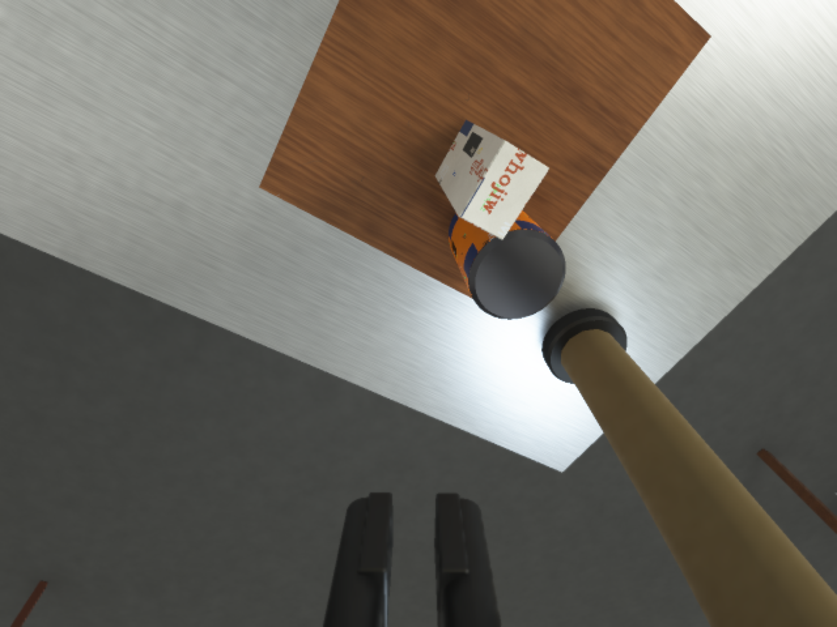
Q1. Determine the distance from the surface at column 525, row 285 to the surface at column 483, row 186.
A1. About 89 millimeters

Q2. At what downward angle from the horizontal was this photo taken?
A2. About 60°

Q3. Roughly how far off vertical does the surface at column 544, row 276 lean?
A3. About 90°

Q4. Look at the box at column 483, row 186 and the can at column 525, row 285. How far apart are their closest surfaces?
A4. About 5 millimeters

